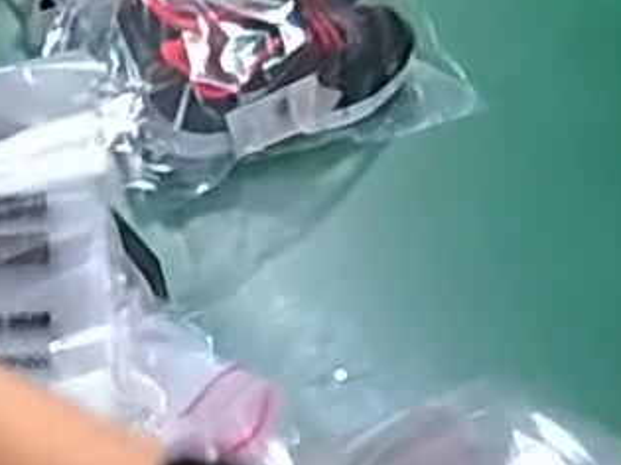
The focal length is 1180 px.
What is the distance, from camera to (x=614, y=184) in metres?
1.17

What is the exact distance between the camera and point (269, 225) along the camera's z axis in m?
0.91

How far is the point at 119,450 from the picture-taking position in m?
0.28

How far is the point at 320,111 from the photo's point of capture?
942 mm

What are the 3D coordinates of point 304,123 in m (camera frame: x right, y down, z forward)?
(-0.005, -0.087, 0.944)

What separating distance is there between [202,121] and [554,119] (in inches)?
17.10

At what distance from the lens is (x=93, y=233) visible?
715 mm

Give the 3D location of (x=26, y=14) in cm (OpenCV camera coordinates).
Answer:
(-24.2, -18.7, 98.7)

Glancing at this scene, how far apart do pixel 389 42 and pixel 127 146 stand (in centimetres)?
25.3

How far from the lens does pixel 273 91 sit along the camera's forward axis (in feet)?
3.02

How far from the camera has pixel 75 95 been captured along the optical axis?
74.2cm

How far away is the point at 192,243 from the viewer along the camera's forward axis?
0.89 meters

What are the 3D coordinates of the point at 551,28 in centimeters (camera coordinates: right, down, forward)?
(22.9, -19.7, 117.3)

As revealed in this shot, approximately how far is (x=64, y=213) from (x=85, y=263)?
3.4 cm

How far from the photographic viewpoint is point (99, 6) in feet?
3.06

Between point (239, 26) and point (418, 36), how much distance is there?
0.19 m
